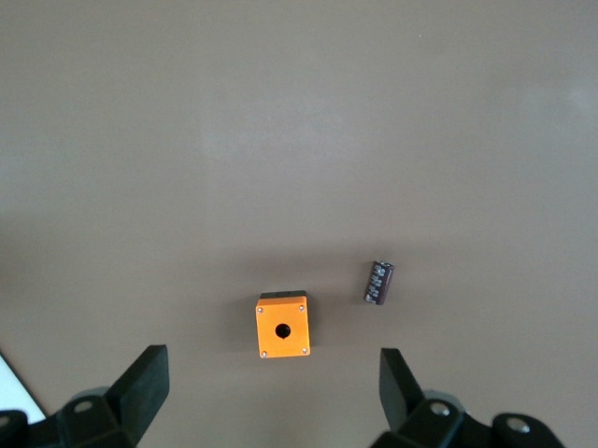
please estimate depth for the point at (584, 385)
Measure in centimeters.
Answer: ~58.1 cm
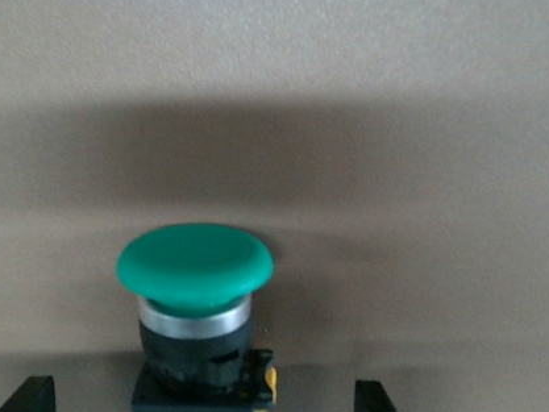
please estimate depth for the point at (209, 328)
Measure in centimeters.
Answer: ~12.1 cm
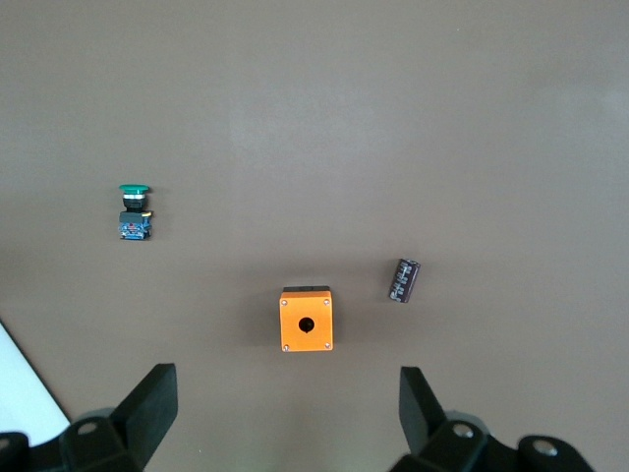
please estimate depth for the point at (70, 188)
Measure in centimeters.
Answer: ~56.3 cm
